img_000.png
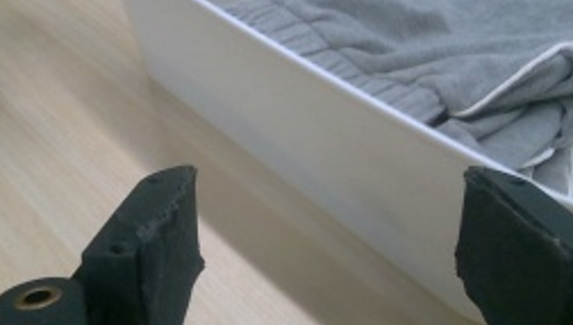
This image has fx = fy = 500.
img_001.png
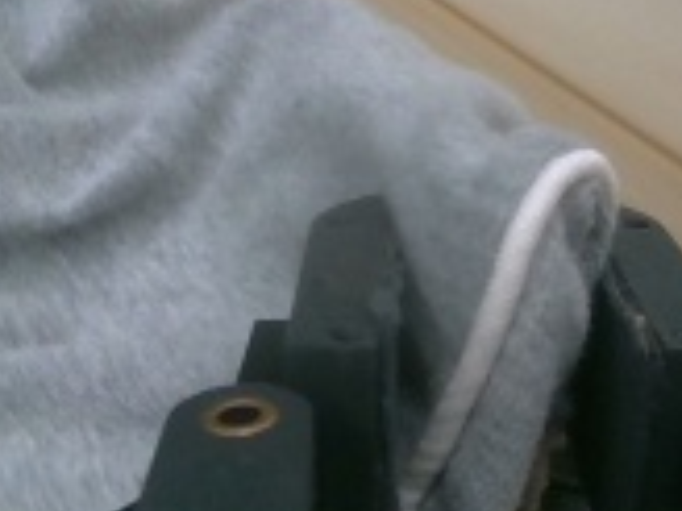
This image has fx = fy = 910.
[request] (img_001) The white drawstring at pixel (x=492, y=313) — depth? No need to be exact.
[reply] 81 millimetres.
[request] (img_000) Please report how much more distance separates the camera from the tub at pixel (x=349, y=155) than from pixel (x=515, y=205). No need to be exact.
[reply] 98 millimetres.
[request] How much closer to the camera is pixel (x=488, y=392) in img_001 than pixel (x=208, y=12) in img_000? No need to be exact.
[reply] 104 millimetres.
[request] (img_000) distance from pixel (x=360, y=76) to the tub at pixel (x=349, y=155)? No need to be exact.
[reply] 83 millimetres.
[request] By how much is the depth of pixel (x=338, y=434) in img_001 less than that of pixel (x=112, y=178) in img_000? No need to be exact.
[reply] 177 millimetres.
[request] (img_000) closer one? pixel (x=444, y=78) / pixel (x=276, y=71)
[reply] Pixel (x=276, y=71).
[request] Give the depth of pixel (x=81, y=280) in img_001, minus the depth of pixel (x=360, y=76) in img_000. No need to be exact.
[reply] -89 millimetres.
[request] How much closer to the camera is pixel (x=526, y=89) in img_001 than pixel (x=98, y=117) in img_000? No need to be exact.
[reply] 58 millimetres.
